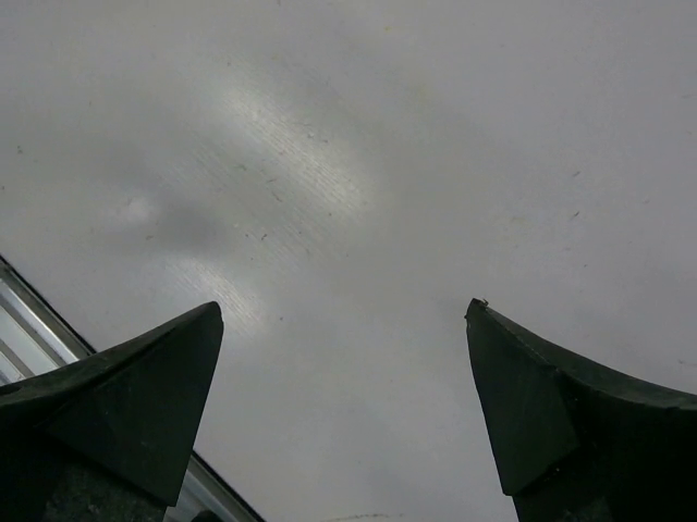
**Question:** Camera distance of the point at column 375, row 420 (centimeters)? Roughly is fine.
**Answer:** About 36 centimeters.

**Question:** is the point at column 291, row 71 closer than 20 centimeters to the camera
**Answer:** No.

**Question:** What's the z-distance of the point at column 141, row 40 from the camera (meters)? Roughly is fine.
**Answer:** About 0.41 meters.

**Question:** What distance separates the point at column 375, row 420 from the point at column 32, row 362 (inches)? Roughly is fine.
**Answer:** About 13 inches.

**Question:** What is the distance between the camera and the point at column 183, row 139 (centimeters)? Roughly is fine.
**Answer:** About 40 centimeters.

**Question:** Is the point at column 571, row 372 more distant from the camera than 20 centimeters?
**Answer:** No.

